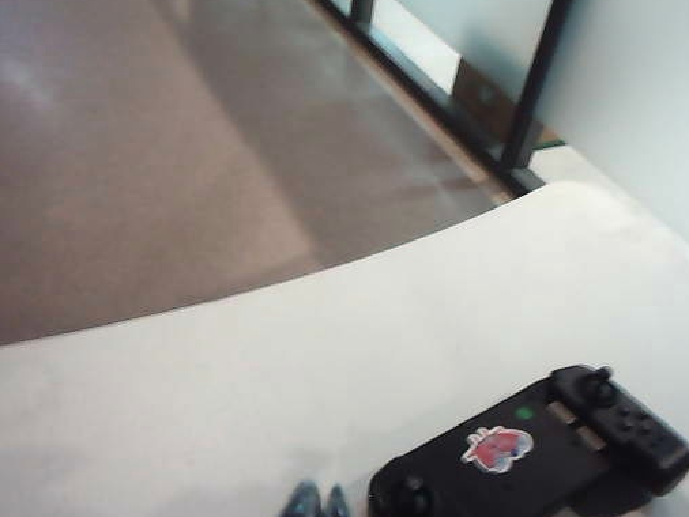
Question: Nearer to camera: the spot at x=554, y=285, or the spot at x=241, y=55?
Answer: The spot at x=554, y=285.

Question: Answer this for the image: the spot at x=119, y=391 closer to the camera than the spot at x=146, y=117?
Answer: Yes.

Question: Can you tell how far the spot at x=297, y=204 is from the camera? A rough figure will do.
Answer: 1.9 m.

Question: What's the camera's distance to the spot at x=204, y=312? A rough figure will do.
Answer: 0.5 m.

